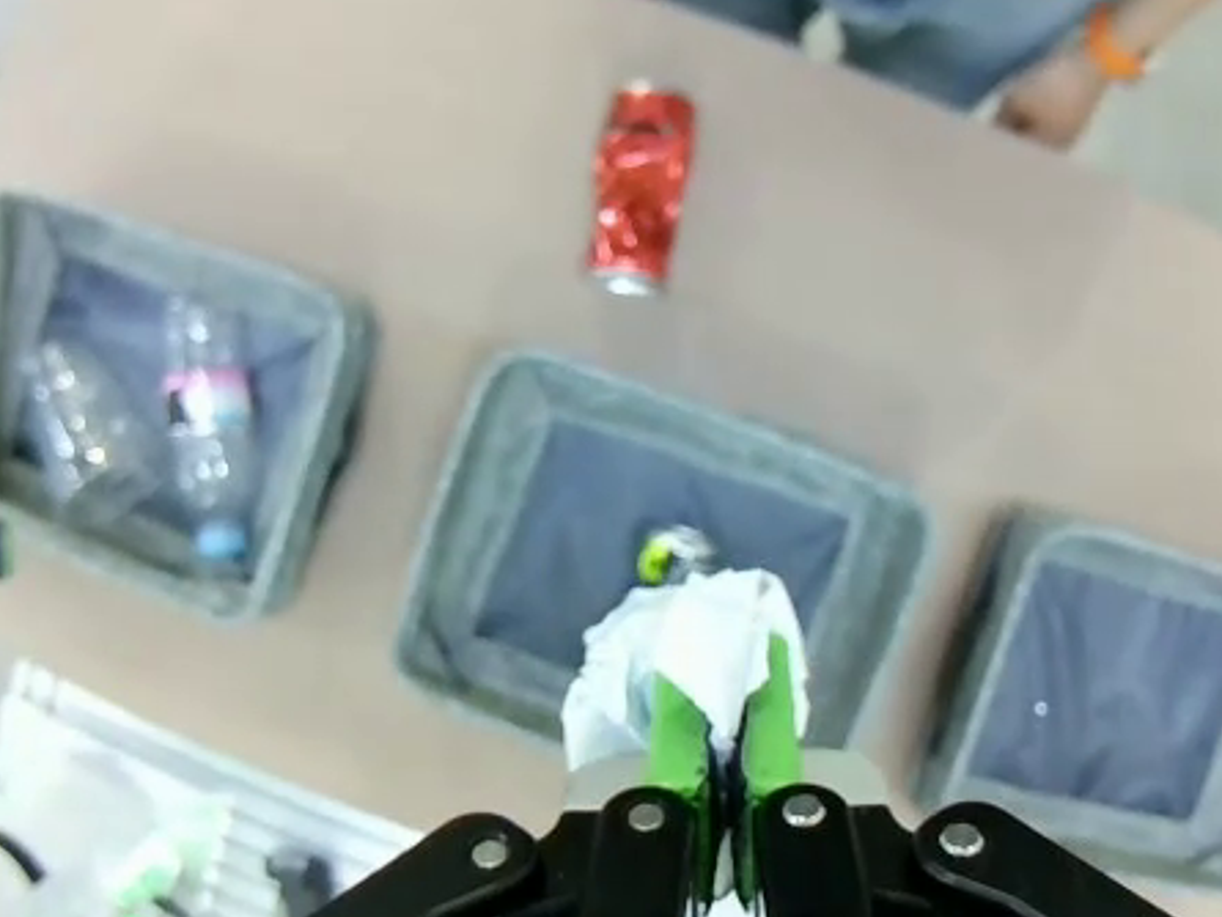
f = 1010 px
The red can less wide than 4 cm?
A. No
B. Yes
Answer: A. No
What would a ruler say the red can is, lengthwise?
A. 19.0 cm
B. 38.3 cm
C. 26.9 cm
D. 13.3 cm
Answer: D. 13.3 cm
Where along the depth axis is the bottle near 207,393, counting from the camera?
A. 194.7 cm
B. 33.4 cm
C. 108.2 cm
D. 60.1 cm
Answer: D. 60.1 cm
Tell me the distance from the camera to the red can.
A. 272.3 cm
B. 61.1 cm
C. 129.0 cm
D. 28.9 cm
Answer: B. 61.1 cm
